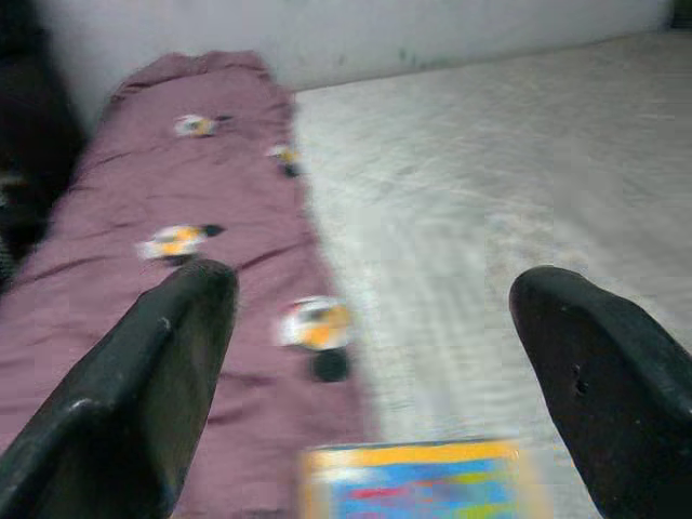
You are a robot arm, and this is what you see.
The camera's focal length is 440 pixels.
Is the spot at pixel (x=390, y=411) or is the spot at pixel (x=269, y=226) the farther one from the camera?
=> spot at pixel (x=269, y=226)
What's the length of the vector from the spot at pixel (x=570, y=417) to the spot at pixel (x=269, y=226) in inches? Number only.
=> 25.6
From the camera, how far is the spot at pixel (x=411, y=410) in inches? Number only.
=> 17.3
The spot at pixel (x=390, y=411) is how far from the spot at pixel (x=411, y=410) in inches? Number only.
=> 0.8
Relative to the camera, is the spot at pixel (x=237, y=465) farther off than the spot at pixel (x=570, y=417)?
=> yes
